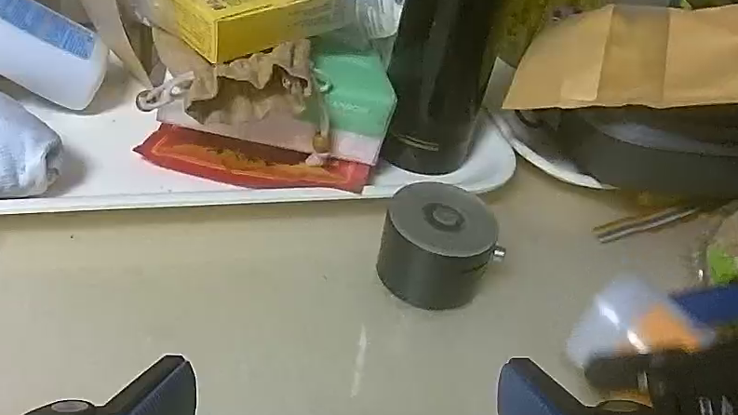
Give me the width of the grey-topped black cylinder at x=438, y=242, please. I need it in cm. Digits only.
=> 5.6
